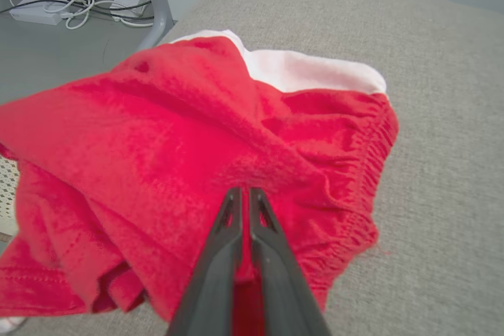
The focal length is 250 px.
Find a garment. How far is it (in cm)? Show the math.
Position in the image: (170, 134)
Opposite edges: (16, 193), (385, 159)
Apparent size = sqrt((385 - 16)^2 + (193 - 159)^2) = 371 px
Real size ≈ 15.8 cm
Depth = focal length * real size / apparent size = 250 * 15.8 / 371 = 10.6 cm
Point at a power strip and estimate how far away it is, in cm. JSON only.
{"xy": [37, 13], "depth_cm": 83.5}
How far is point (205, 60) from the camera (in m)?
0.13
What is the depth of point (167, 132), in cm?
10.5
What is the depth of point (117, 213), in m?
0.09
